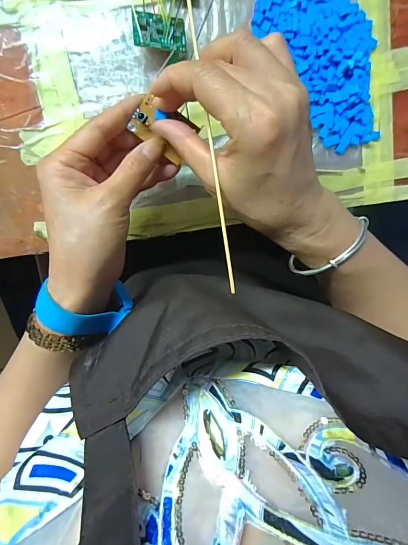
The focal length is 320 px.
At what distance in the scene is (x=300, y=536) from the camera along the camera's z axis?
0.139m

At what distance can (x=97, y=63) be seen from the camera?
0.270 metres

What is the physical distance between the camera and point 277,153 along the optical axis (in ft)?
0.564

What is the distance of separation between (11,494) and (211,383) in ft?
0.385

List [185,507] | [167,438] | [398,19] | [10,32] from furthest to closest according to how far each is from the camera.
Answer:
[398,19], [10,32], [167,438], [185,507]

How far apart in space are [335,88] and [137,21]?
17.7 cm

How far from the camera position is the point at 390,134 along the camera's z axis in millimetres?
310

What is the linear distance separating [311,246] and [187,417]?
13.4 centimetres

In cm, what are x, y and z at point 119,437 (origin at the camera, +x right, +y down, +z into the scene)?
(-4.2, 8.1, 15.9)

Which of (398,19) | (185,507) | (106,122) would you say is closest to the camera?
(185,507)

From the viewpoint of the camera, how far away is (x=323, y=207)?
8.38 inches

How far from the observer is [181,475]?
17.0cm

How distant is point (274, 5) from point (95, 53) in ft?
0.515

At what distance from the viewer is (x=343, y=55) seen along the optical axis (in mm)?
280

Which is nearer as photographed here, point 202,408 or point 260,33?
point 202,408

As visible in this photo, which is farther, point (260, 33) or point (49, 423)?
point (260, 33)

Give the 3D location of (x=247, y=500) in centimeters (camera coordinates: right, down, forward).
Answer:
(2.1, 11.2, 16.2)

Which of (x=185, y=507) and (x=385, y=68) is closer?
(x=185, y=507)

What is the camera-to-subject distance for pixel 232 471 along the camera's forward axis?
173 millimetres

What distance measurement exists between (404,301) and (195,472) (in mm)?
212

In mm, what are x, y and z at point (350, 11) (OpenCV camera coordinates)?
(125, -224, 282)

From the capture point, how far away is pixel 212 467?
0.175m

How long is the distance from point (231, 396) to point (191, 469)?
0.043 m
